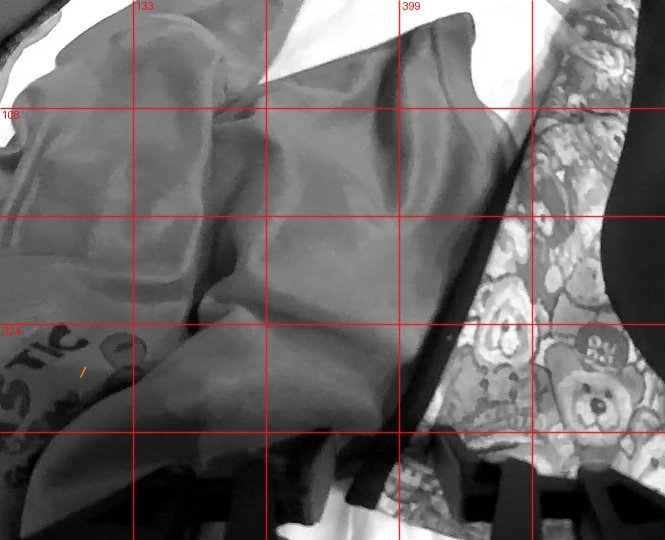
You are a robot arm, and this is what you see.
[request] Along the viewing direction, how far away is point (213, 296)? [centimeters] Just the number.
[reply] 15.6
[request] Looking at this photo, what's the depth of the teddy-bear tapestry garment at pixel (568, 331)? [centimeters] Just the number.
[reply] 16.0
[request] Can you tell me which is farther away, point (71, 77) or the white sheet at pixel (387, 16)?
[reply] white sheet at pixel (387, 16)
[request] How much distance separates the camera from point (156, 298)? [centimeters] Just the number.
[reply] 15.6
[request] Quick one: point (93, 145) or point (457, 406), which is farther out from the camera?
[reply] point (93, 145)
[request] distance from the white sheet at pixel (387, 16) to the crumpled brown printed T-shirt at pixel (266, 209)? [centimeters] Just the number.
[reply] 17.5
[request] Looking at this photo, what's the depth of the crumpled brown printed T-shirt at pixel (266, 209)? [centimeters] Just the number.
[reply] 16.0
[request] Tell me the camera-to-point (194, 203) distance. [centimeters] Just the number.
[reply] 16.7
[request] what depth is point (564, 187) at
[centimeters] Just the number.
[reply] 17.9
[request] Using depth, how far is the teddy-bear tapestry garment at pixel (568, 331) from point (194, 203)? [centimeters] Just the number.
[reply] 15.7
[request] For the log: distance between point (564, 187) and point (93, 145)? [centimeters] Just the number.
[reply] 21.3
